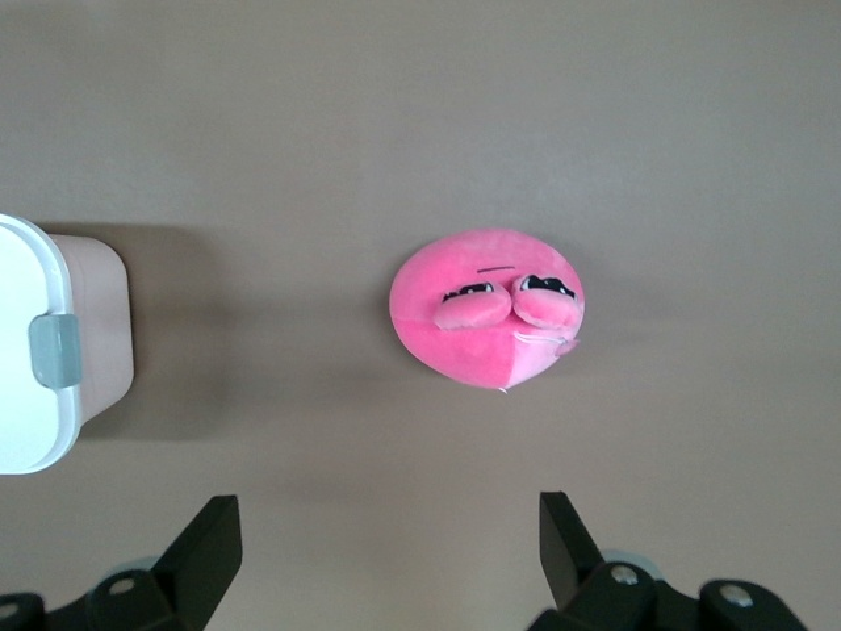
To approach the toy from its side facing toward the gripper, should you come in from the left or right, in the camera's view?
left

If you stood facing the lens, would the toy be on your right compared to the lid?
no

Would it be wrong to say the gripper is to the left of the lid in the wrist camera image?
yes

